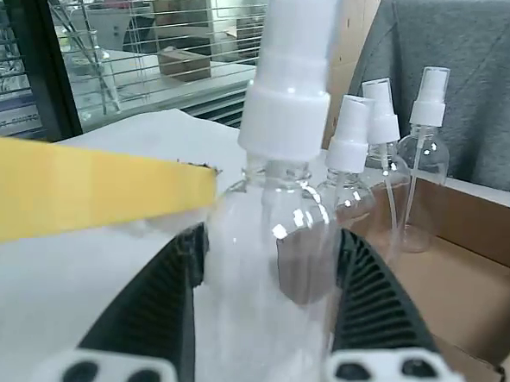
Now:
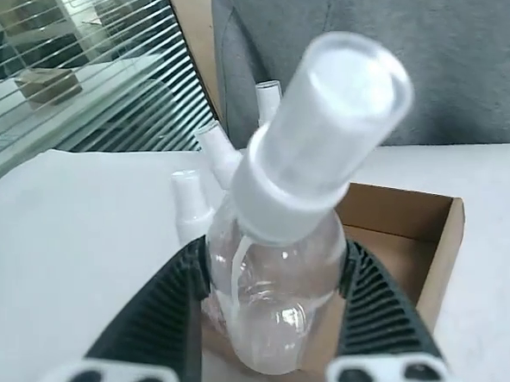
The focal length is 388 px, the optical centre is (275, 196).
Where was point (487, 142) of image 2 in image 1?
out of view
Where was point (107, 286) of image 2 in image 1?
hidden
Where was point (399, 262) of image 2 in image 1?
[506, 290]
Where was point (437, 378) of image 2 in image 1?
on the gripper
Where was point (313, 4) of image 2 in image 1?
[480, 34]
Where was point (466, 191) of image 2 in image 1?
out of view
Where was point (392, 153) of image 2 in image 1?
out of view
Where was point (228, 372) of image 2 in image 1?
hidden
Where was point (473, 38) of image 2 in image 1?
out of view
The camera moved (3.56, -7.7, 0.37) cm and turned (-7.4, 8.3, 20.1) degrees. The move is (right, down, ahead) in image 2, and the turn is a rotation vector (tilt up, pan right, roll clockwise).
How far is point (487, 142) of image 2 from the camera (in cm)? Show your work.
Match in image 1: out of view, so can't triangulate
Depth ≈ 40.9 cm
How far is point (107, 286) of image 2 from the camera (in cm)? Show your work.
Match in image 1: hidden, so can't triangulate
Depth ≈ 37.1 cm
